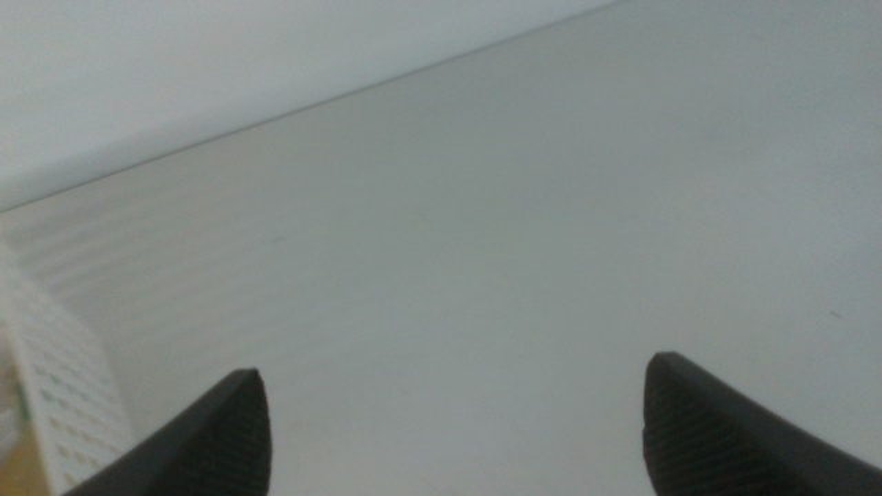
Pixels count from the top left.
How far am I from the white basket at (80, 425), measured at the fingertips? 0.294 m
